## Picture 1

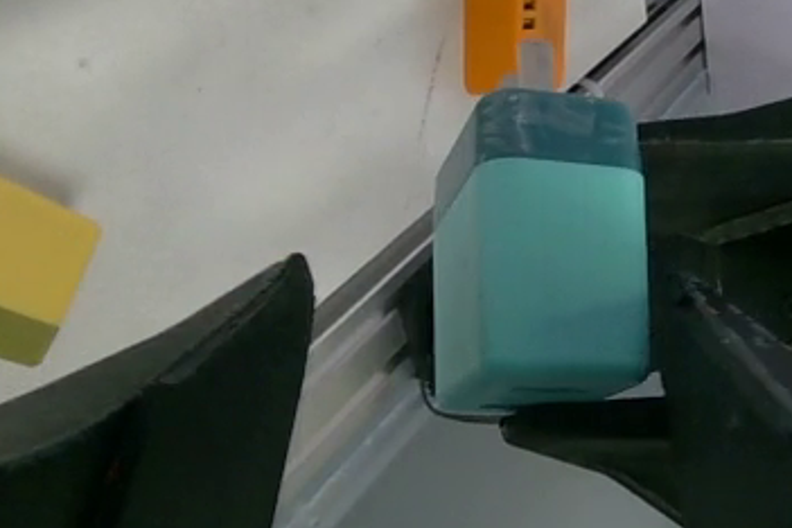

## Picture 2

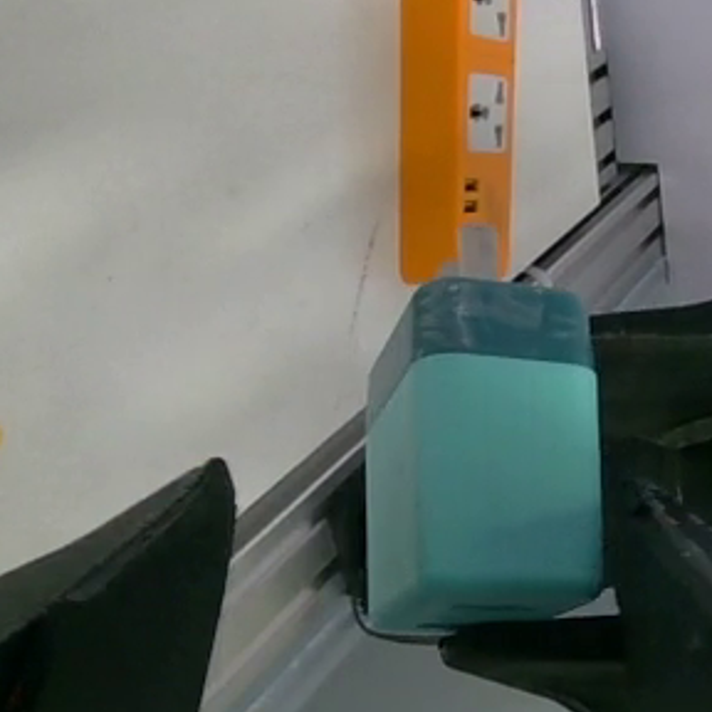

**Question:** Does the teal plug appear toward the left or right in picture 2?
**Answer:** Right

